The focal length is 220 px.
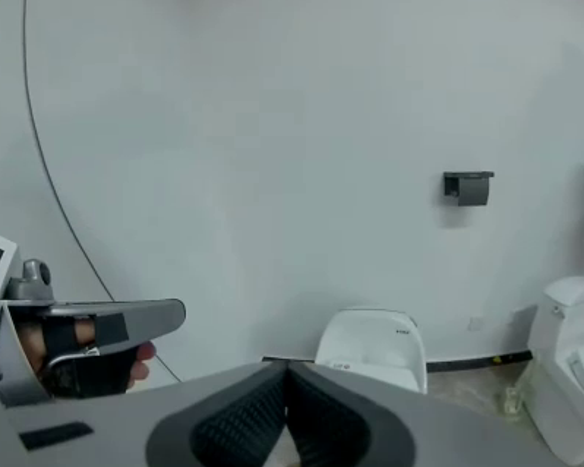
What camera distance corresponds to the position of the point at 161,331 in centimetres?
13.7

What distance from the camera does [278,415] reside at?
0.09m

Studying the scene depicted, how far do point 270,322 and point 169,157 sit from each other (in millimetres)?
977

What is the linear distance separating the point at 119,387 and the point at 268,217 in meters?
0.94

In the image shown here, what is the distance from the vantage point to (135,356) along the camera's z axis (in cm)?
14.0

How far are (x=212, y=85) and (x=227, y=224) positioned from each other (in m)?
0.69

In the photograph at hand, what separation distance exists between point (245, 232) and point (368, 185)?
0.61 m

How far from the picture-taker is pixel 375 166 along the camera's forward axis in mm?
872

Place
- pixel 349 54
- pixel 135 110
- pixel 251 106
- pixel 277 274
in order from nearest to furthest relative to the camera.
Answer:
pixel 135 110, pixel 349 54, pixel 251 106, pixel 277 274

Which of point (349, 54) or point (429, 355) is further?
point (429, 355)

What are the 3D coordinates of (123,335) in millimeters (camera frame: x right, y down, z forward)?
(-109, 64, 112)

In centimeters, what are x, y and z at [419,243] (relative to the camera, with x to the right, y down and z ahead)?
(55.8, 3.8, 89.7)

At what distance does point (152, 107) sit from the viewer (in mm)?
668

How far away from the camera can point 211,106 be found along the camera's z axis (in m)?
0.96

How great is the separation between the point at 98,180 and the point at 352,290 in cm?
106.9

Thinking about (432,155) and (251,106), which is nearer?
(432,155)

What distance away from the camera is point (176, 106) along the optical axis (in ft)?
2.57

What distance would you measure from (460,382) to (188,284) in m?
1.50

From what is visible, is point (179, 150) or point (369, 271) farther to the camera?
point (369, 271)

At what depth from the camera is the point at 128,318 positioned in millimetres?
116

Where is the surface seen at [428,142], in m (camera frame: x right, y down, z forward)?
(0.546, -0.374, 0.793)

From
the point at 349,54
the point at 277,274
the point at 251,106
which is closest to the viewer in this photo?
the point at 349,54

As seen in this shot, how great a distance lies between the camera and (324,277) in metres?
1.05
